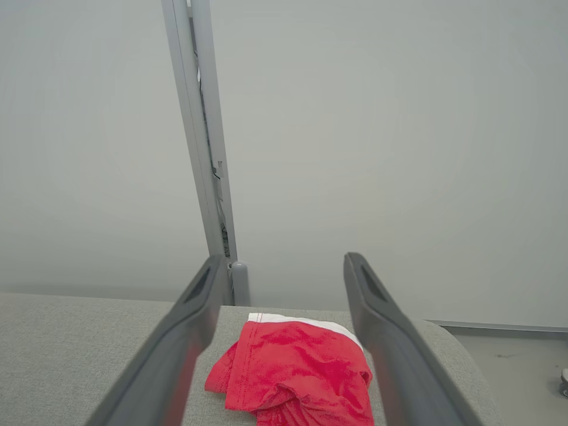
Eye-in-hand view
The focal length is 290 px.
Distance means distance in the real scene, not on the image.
Now find how far the spot at column 19, row 327 is from the spot at column 277, row 95. A rough figure will do. Tell me briefly.
Answer: Around 55 centimeters.
Tell me if the spot at column 233, row 194 is nearer to the camera than 40 centimeters.
Answer: no
Is the spot at column 19, row 327 or is the spot at column 436, row 128 the farther one from the camera? Answer in a sentence.
Answer: The spot at column 436, row 128 is more distant.
